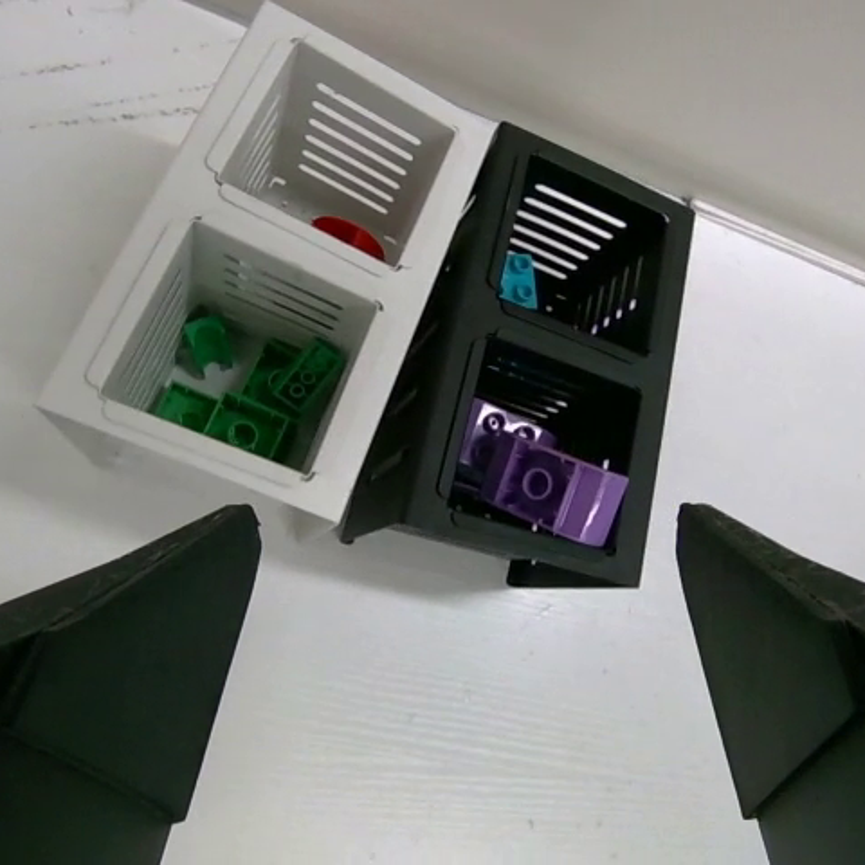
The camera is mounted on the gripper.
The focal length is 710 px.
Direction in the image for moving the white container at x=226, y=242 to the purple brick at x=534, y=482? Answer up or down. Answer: down
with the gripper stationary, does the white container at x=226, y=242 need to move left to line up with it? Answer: No
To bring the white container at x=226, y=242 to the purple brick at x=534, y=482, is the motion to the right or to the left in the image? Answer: right
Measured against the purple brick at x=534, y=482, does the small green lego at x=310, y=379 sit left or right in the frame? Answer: left
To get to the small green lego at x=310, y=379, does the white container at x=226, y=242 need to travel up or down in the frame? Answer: down
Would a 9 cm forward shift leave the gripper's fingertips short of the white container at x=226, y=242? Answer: Yes
